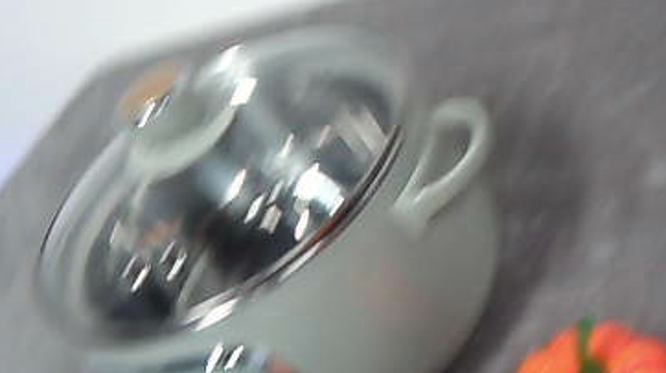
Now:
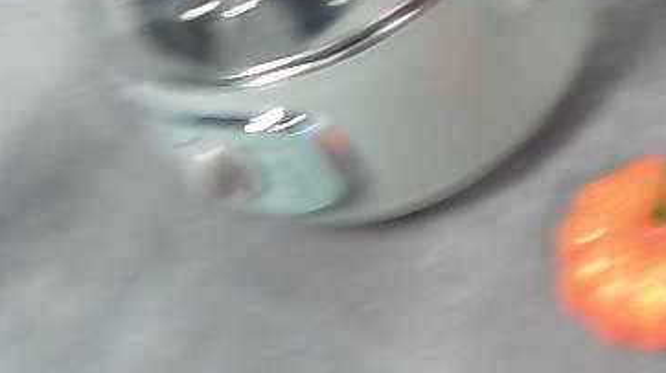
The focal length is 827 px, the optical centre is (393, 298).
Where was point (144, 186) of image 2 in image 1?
out of view
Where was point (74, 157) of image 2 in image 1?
out of view
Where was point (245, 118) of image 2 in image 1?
[196, 362]
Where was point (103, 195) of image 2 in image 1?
out of view
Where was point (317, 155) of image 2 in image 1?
out of view
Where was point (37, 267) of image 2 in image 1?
out of view
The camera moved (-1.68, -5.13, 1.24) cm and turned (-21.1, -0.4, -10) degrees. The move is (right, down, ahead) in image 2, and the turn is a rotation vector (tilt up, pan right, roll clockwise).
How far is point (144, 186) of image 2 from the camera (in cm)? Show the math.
In image 1: out of view, so can't triangulate
Depth by eye ~ 53.7 cm
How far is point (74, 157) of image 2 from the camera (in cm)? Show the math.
In image 1: out of view, so can't triangulate
Depth by eye ~ 57.2 cm
